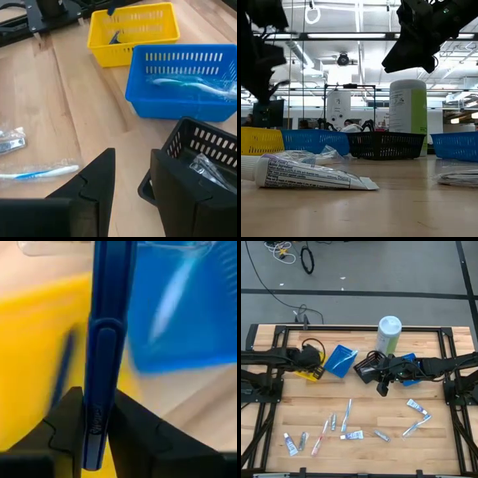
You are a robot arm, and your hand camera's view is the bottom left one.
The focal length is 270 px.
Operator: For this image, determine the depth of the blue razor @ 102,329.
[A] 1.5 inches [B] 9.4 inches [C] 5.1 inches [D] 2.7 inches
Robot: D
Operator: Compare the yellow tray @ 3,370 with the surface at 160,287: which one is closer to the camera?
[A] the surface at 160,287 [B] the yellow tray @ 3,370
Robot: B
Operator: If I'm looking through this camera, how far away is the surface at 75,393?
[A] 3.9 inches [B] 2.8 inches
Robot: A
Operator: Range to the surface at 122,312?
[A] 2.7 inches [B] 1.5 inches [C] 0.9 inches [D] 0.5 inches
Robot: A
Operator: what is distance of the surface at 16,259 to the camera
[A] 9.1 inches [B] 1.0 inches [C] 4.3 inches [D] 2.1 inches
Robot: A
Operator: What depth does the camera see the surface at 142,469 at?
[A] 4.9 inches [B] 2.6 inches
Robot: B
